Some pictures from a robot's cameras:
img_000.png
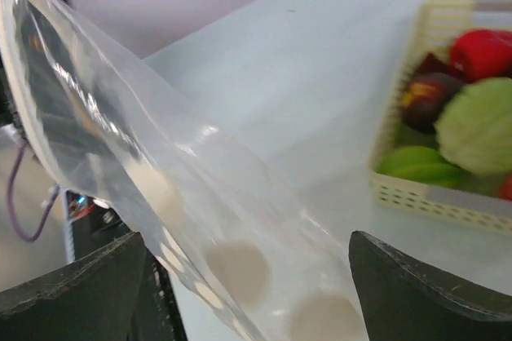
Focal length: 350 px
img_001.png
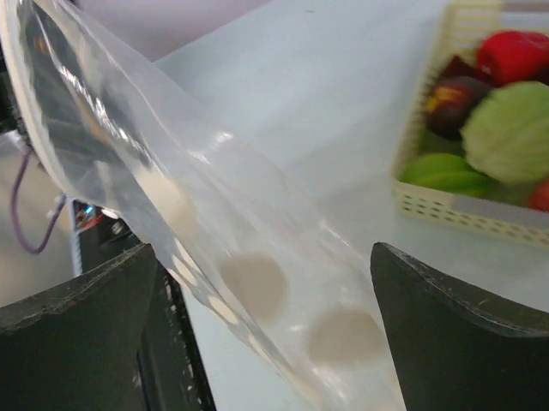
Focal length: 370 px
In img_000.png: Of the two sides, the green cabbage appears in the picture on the right.
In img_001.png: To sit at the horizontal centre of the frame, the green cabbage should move left.
